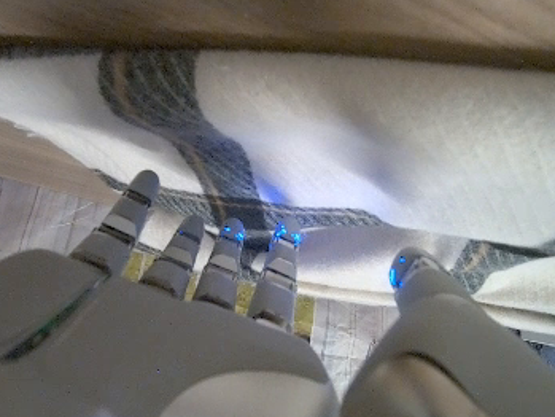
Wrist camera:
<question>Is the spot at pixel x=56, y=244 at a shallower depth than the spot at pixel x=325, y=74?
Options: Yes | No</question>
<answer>No</answer>
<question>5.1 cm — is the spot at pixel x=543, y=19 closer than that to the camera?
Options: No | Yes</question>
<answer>No</answer>
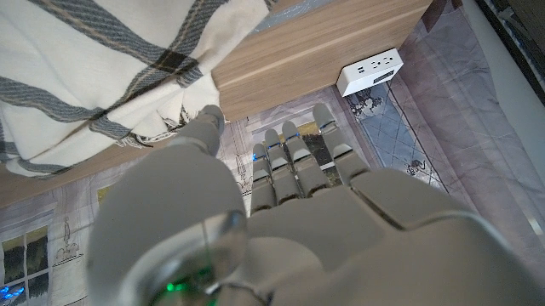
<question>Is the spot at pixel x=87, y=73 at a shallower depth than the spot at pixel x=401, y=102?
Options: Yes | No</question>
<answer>Yes</answer>
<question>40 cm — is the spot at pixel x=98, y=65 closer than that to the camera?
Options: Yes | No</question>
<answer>Yes</answer>
